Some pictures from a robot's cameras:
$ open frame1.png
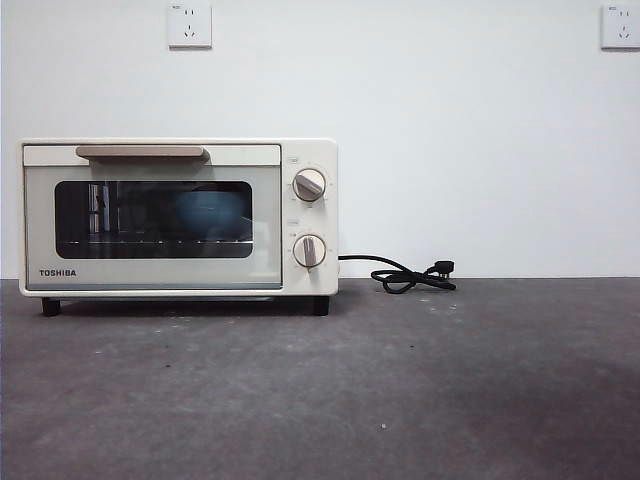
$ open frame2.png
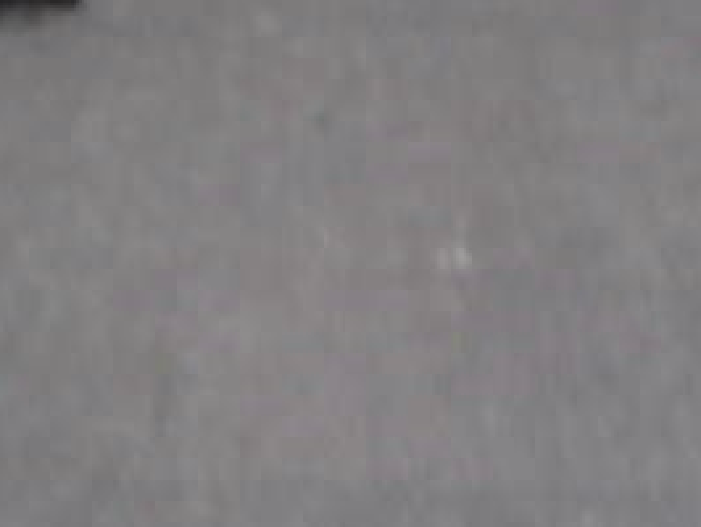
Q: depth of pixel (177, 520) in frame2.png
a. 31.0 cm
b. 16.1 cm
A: a.
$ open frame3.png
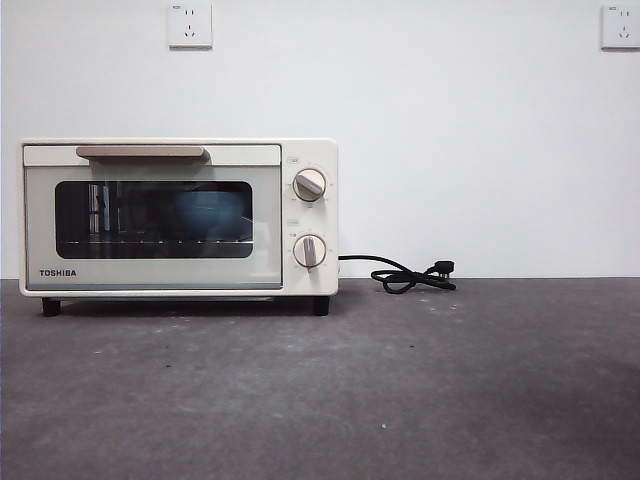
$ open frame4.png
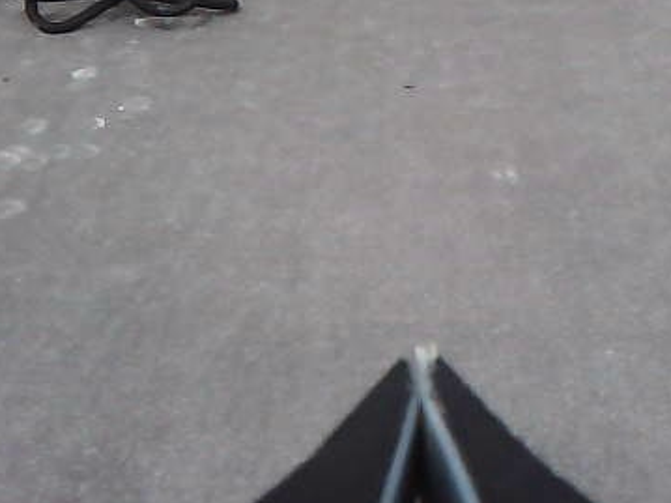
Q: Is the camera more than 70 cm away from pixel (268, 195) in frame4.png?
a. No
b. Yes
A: a.
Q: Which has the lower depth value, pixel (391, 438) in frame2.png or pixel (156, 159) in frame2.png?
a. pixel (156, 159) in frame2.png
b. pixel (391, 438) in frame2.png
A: b.
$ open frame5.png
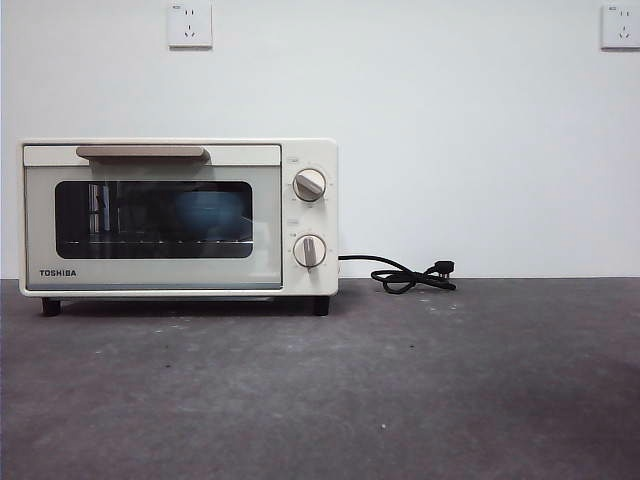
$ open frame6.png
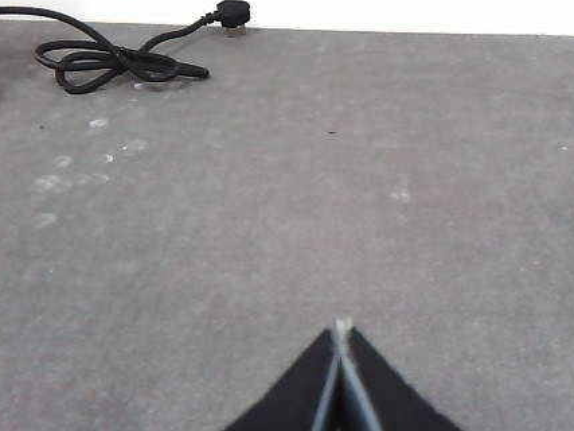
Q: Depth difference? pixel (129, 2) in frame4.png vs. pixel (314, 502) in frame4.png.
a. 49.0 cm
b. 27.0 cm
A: a.
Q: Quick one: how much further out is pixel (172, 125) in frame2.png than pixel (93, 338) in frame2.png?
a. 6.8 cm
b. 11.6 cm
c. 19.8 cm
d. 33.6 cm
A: b.
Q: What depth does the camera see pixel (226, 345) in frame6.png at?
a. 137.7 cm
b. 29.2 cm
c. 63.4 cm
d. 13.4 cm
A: b.
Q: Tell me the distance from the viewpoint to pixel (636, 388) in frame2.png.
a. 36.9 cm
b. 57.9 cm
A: a.
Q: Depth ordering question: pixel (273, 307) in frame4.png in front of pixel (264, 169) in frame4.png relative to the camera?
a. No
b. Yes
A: b.
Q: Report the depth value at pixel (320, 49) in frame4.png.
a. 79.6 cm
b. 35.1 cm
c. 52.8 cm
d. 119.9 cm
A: c.
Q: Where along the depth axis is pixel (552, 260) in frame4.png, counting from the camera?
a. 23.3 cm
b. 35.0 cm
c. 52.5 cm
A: b.
